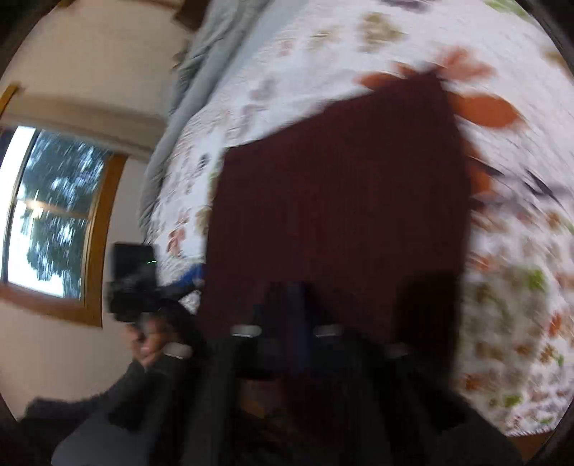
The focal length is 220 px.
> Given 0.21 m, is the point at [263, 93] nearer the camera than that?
no
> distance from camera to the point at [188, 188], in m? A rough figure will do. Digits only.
0.66
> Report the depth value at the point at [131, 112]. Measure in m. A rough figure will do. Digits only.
1.23
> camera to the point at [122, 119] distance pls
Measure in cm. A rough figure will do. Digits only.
119
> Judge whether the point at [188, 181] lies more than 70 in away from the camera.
no
